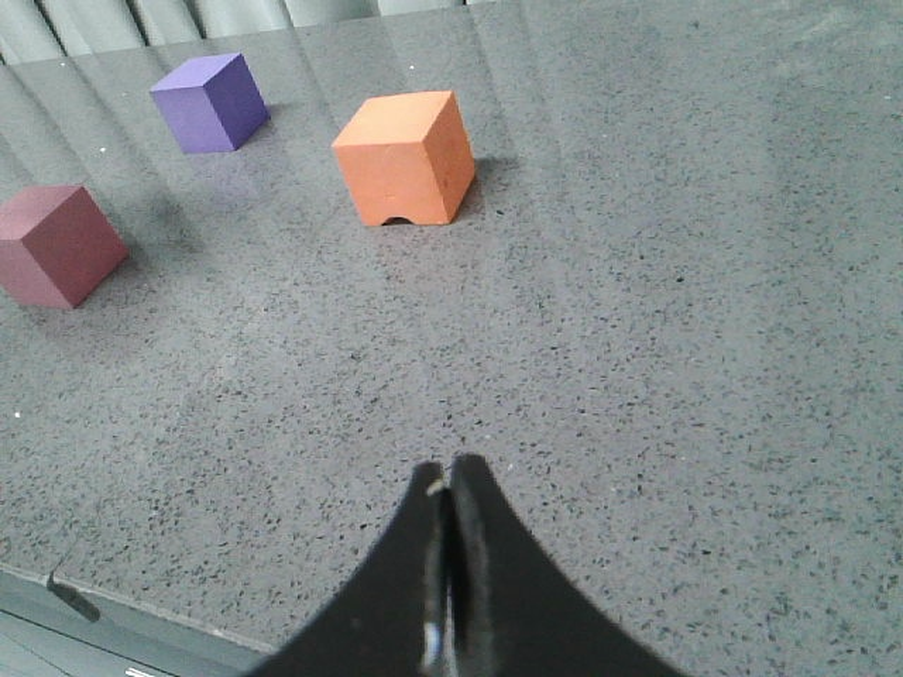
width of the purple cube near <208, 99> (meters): 0.081
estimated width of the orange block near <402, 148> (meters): 0.085
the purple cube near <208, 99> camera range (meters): 0.566
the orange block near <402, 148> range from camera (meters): 0.402
